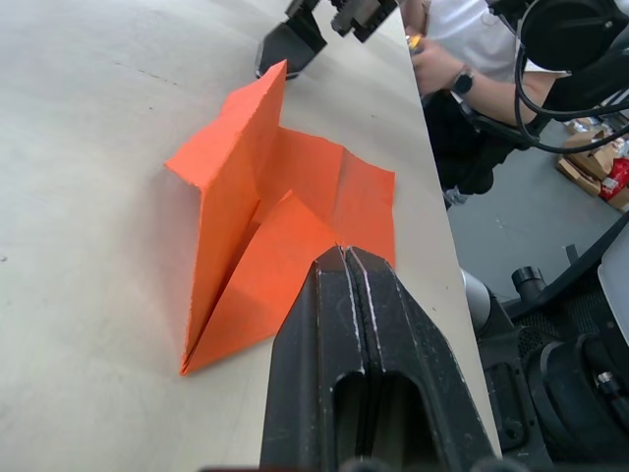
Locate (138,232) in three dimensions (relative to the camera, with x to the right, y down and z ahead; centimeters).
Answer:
(-6.6, -0.1, 14.5)

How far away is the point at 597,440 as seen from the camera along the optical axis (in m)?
0.25

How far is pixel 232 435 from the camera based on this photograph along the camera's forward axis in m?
0.12

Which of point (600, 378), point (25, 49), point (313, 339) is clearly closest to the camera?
point (313, 339)

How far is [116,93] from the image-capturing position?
0.606ft

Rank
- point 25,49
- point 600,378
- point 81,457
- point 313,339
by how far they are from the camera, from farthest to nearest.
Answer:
1. point 600,378
2. point 25,49
3. point 81,457
4. point 313,339

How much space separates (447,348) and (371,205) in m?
0.15

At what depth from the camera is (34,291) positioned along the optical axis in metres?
0.12

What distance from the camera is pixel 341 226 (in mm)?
191

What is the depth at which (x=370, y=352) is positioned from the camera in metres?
0.06

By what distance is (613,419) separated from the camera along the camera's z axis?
0.809 ft

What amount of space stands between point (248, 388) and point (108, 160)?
10.8 centimetres

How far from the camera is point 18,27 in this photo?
7.15 inches

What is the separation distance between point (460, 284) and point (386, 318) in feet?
0.51

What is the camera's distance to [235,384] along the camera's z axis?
12.7 cm

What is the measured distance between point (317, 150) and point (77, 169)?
118 millimetres

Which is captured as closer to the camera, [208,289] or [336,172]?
[208,289]

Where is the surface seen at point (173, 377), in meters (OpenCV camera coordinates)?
(-0.045, 0.045, 0.122)

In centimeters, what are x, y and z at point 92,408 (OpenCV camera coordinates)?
(-6.3, 4.9, 10.9)

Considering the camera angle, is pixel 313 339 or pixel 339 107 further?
pixel 339 107

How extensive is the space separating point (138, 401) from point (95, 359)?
0.02 meters

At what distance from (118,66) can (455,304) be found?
0.21 m

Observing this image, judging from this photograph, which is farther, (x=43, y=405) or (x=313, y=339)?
(x=43, y=405)
